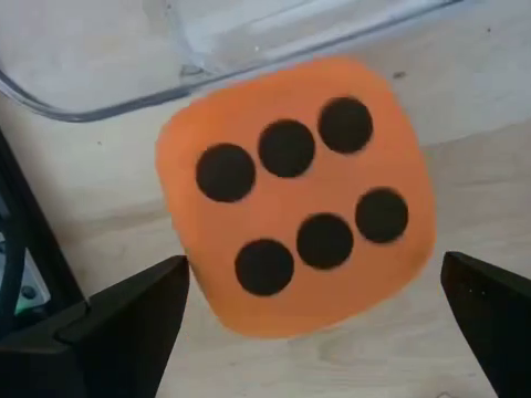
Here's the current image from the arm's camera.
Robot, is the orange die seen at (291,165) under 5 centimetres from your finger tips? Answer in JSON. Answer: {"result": true}
